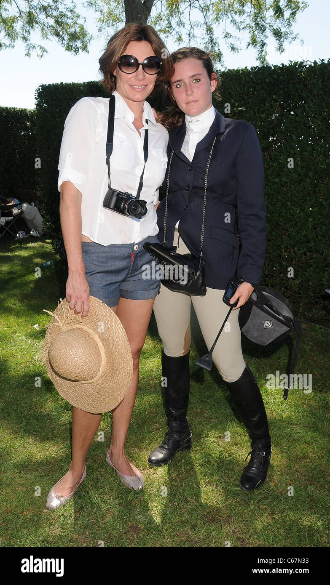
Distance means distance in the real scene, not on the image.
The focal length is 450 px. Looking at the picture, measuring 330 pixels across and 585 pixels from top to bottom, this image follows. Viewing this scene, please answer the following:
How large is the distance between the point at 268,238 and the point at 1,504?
157 inches

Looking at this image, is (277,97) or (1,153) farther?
(1,153)

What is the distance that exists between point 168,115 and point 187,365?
1620 millimetres

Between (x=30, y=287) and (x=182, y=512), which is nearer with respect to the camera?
(x=182, y=512)

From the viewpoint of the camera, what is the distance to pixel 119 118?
2311mm

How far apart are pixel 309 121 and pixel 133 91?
10.3 feet

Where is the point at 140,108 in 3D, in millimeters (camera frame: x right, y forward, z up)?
(-130, 2445, 1001)

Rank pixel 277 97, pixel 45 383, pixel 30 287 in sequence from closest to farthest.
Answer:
pixel 45 383 → pixel 277 97 → pixel 30 287

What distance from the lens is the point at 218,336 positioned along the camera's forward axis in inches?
104

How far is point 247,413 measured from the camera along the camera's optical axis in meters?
2.84

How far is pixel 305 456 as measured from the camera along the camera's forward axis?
3.21 m

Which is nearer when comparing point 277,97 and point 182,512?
point 182,512

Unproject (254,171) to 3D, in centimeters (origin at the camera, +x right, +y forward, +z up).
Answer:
(49, 245, 66)

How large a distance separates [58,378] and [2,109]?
12.1 m

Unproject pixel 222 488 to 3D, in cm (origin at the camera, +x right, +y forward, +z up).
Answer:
(37, 288, -126)

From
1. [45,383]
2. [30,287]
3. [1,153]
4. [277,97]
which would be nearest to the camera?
[45,383]

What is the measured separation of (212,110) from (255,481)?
7.48 ft

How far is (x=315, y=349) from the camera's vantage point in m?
4.86

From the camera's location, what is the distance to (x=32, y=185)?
12.9m

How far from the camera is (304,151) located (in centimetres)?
492

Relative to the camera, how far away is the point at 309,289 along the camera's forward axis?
523 cm

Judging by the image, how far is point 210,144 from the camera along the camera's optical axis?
2510 millimetres

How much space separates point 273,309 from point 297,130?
119 inches
